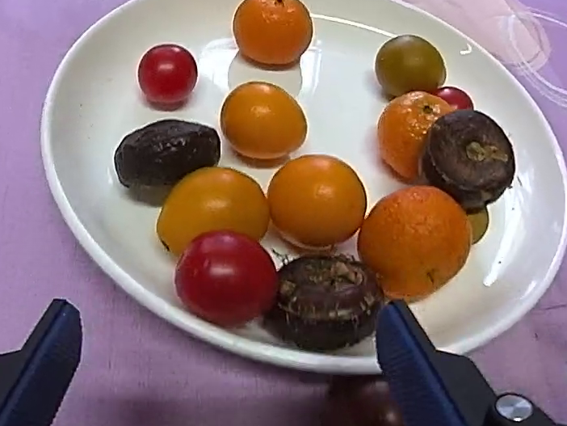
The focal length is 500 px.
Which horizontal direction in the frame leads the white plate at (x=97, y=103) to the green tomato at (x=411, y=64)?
right
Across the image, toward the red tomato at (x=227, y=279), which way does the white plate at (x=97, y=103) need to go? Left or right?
right
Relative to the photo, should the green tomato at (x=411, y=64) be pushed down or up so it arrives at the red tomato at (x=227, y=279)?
down
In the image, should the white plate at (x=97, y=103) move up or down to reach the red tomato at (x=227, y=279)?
down
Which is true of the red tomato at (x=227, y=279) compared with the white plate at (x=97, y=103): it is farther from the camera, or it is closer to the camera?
closer
